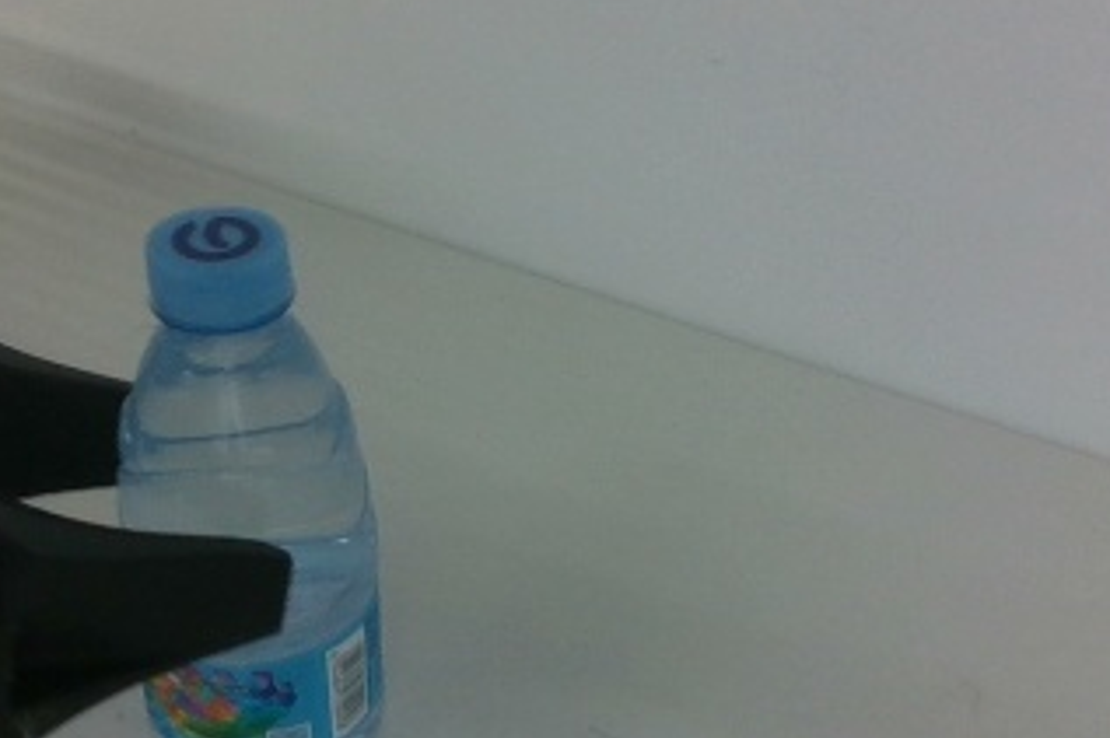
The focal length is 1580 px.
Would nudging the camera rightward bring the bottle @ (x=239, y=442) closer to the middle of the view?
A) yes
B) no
B) no
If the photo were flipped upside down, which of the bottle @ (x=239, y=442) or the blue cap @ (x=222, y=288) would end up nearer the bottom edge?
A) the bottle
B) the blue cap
B) the blue cap
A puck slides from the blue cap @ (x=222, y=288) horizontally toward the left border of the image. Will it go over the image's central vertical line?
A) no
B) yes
A) no
